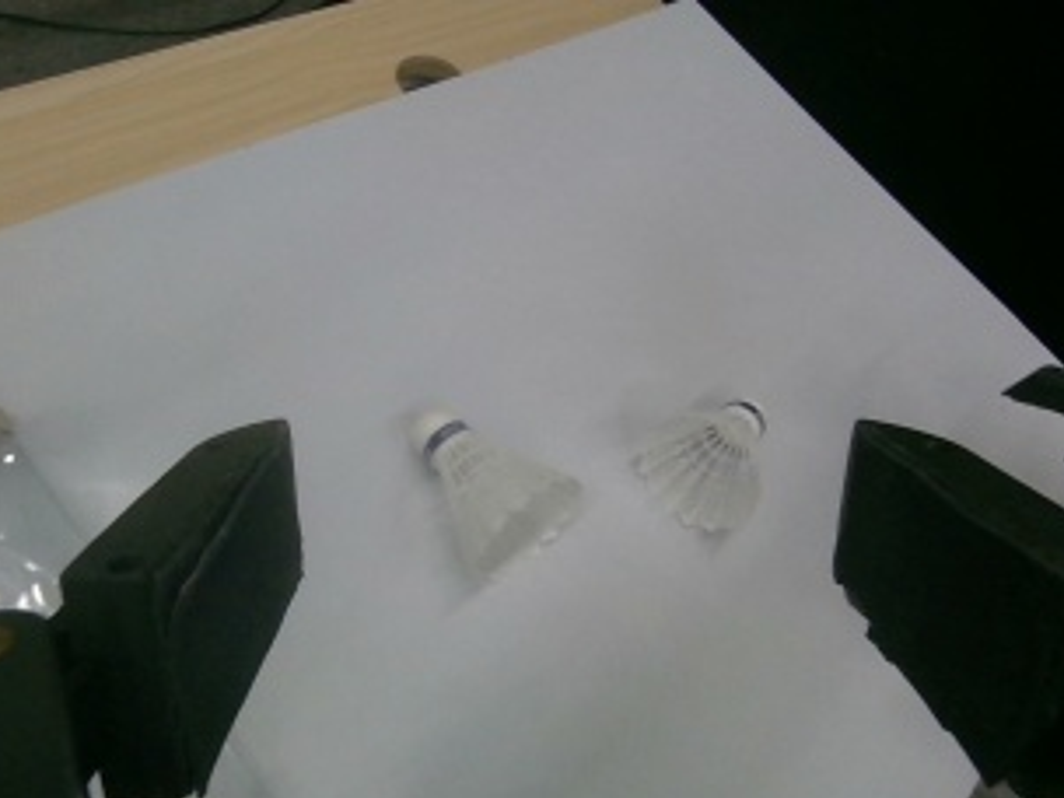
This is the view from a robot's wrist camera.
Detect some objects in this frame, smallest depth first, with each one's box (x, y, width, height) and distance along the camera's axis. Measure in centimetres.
white shuttlecock: [413, 413, 168, 165]; 31.1 cm
white shuttlecock: [634, 402, 132, 130]; 41.1 cm

